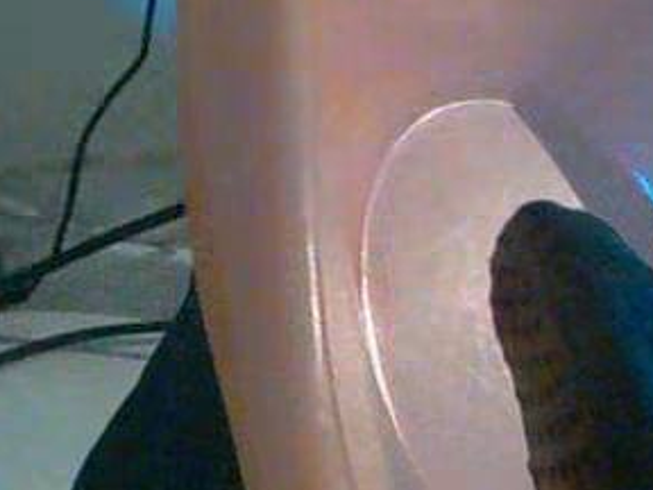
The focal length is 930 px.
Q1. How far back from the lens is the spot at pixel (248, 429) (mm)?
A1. 57

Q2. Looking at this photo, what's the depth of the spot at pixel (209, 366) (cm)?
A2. 6.8

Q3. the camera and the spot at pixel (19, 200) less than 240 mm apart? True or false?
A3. false

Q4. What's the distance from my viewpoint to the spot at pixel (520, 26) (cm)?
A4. 16.0

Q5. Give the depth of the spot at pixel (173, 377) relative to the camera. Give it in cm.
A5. 6.8

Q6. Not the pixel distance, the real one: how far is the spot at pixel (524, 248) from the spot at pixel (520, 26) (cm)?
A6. 7.9

